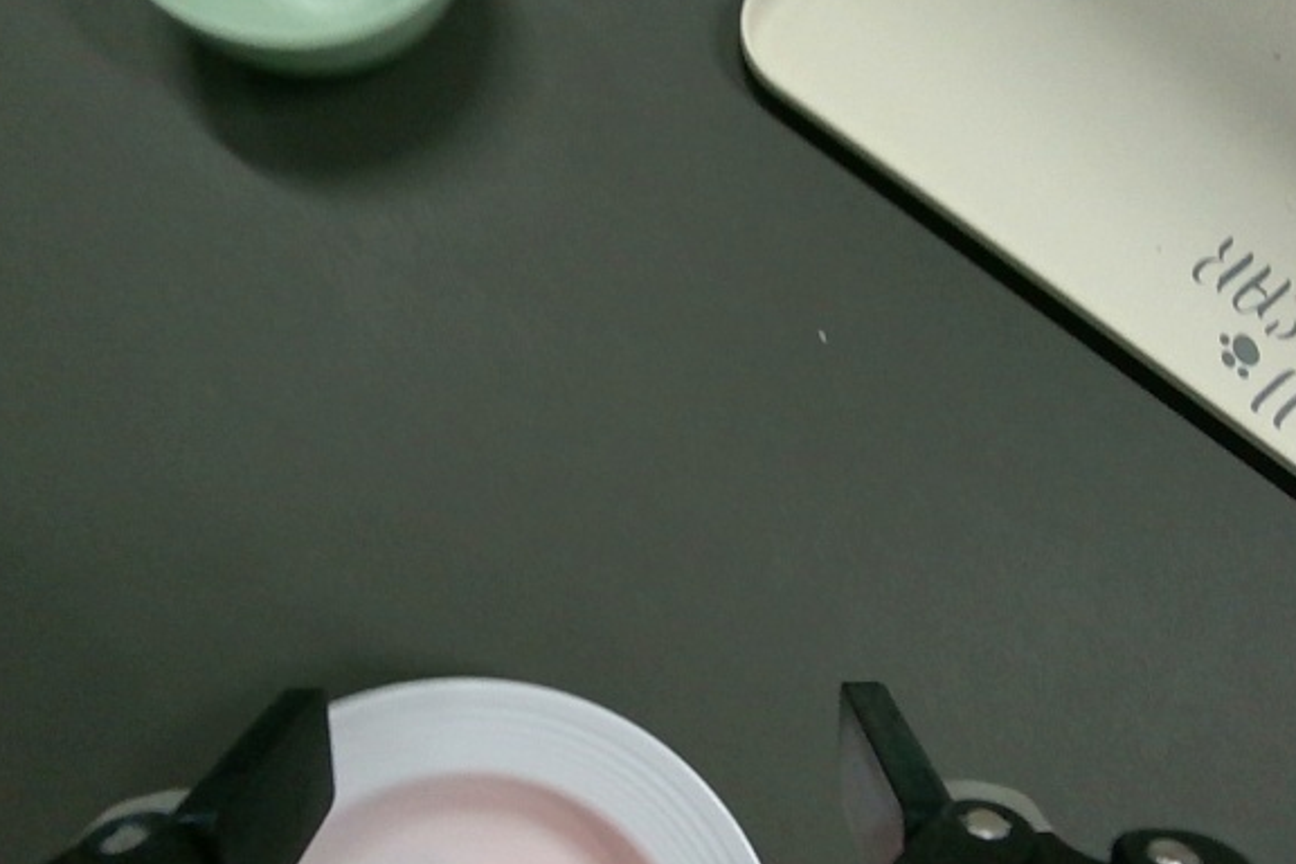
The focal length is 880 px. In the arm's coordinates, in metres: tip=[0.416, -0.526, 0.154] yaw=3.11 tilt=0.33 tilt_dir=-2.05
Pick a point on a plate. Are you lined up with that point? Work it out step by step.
Plate: pixel (595, 786)
Spot straight below the gripper: (554, 670)
Offset right in the image ≈ 0.012 m
Offset up in the image ≈ -0.035 m
Image right, in the arm's axes = (cos(yaw), sin(yaw)) = (cos(3.11), sin(3.11)) = (-1.000, 0.032)
Image up, in the arm's axes = (-sin(yaw), cos(yaw)) = (-0.032, -1.000)
Move = offset right × image right + offset up × image up = 0.012 × (-1.000, 0.032) + (-0.035) × (-0.032, -1.000) = (-0.011, 0.035) m
Goal = tip + move = (0.416, -0.526) + (-0.011, 0.035) = (0.405, -0.491) m
Distance to move = √((-0.011)² + 0.035²) = 0.037 m
Lined up (within 0.02 m)? 0.037 ≥ 0.02, so no
